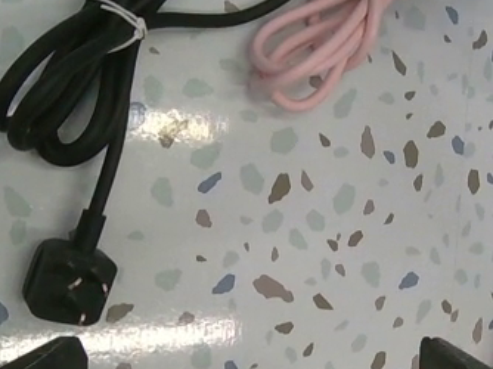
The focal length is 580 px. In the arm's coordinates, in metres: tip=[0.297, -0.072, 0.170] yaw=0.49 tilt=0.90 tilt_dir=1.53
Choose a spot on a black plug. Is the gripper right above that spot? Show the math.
Black plug: at (70, 279)
Where the gripper would land: (100, 278)
Offset right in the image: about -0.013 m
Offset up in the image: about 0.001 m
Image right, in the arm's axes = (cos(yaw), sin(yaw)) = (cos(0.49), sin(0.49)) = (0.882, 0.471)
Image up, in the arm's axes = (-sin(yaw), cos(yaw)) = (-0.471, 0.882)
Move = offset right * image right + offset up * image up = -0.013 * (0.882, 0.471) + 0.001 * (-0.471, 0.882) = (-0.012, -0.005) m
New position = tip + move = (0.297, -0.072) + (-0.012, -0.005) = (0.285, -0.077) m
Distance to move = sqrt((-0.012)^2 + (-0.005)^2) = 0.013 m
Lined up (within 0.02 m)? 0.013 < 0.02, so yes
